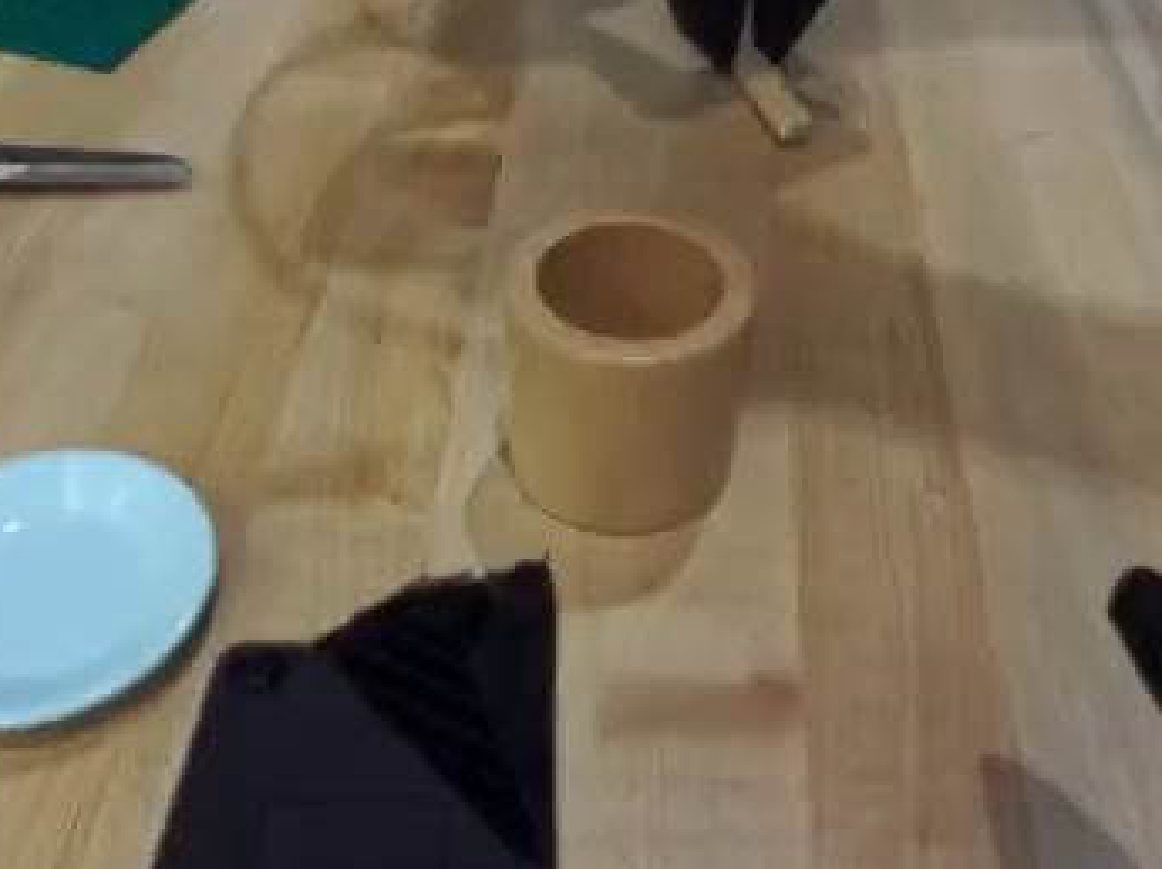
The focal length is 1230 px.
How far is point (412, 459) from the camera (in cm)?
31.9
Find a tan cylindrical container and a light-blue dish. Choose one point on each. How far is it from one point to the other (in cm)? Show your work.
Tan cylindrical container: at (631, 294), depth ≈ 30.6 cm
Light-blue dish: at (35, 594), depth ≈ 28.3 cm
Offset across the image ≈ 15.7 cm
Depth offset = 30.6 - 28.3 = 2.3 cm
Distance = √(offset across the image² + depth offset²) = √(15.7² + 2.3²) = 15.9 cm
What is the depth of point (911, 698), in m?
0.27
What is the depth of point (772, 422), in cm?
33.0
